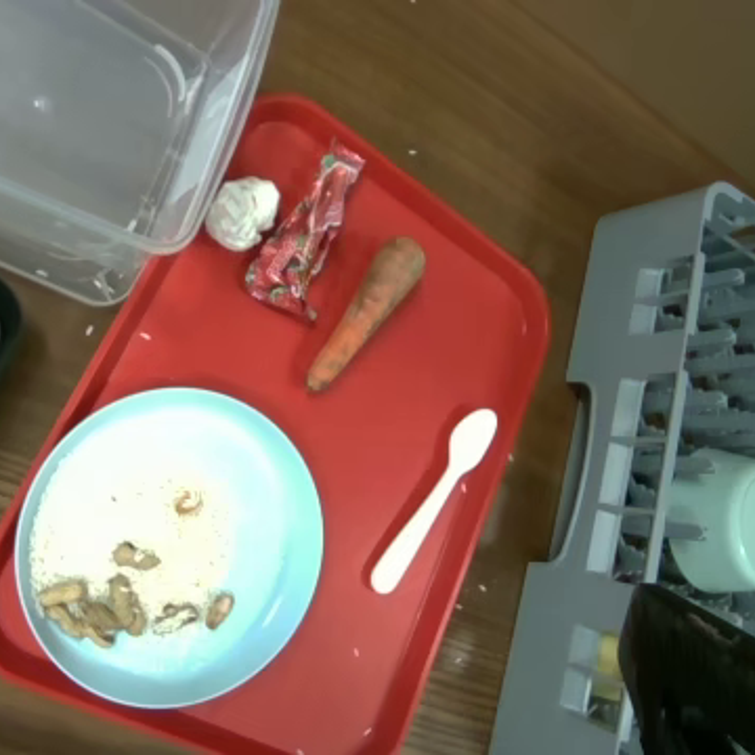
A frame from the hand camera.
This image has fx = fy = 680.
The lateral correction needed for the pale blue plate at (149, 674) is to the left.
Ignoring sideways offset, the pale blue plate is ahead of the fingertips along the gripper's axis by 20.8 cm.
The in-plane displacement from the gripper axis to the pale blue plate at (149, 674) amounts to 8.6 cm to the left and 25.6 cm down.
